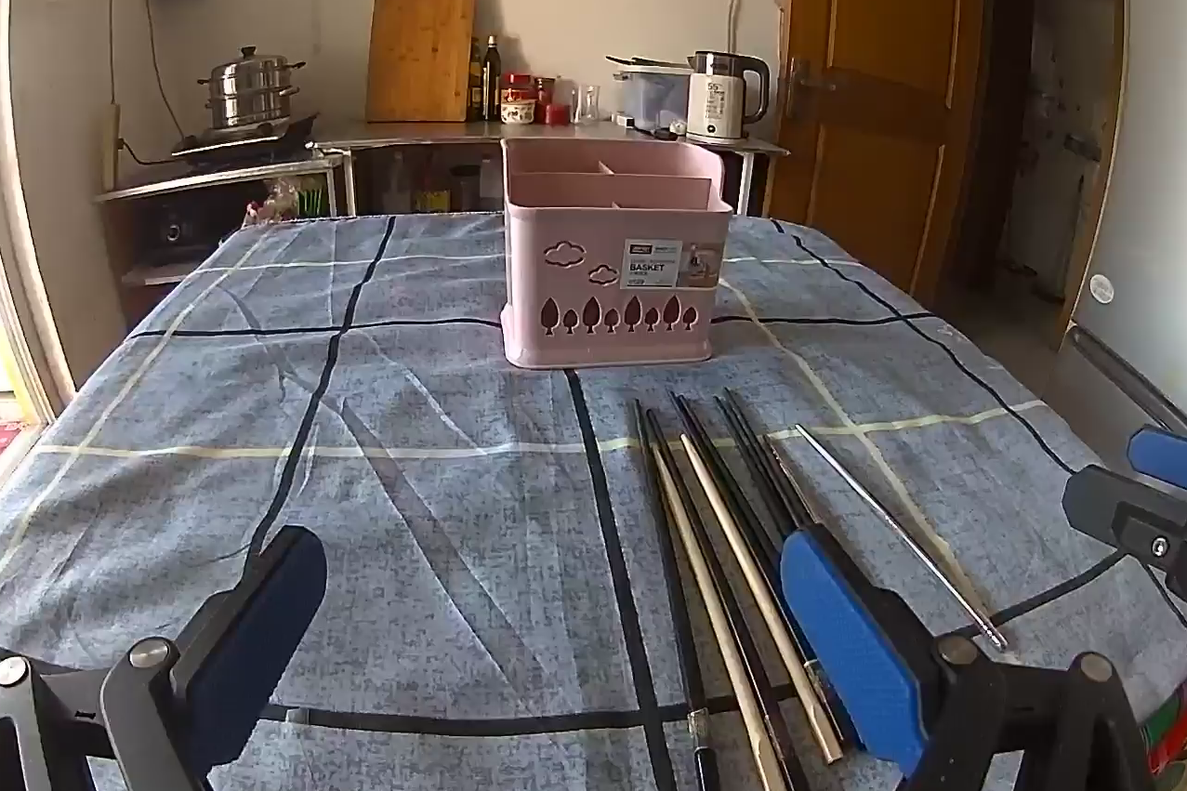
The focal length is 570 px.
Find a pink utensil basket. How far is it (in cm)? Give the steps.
Location: (612, 265)
Edge pixels: (505, 250), (724, 254)
Apparent size = √((724 - 505)² + (254 - 250)²) = 219 px
Physical size ≈ 14.4 cm
Distance = focal length · physical size / apparent size = 570 · 14.4 / 219 = 37.5 cm
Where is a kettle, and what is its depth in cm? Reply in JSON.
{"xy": [727, 92], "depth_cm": 125.2}
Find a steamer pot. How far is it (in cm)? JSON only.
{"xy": [252, 88], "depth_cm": 121.3}
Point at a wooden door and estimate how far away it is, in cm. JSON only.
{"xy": [873, 31], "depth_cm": 126.3}
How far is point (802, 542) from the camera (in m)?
0.096
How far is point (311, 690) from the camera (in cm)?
17.2
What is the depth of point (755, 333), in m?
0.436
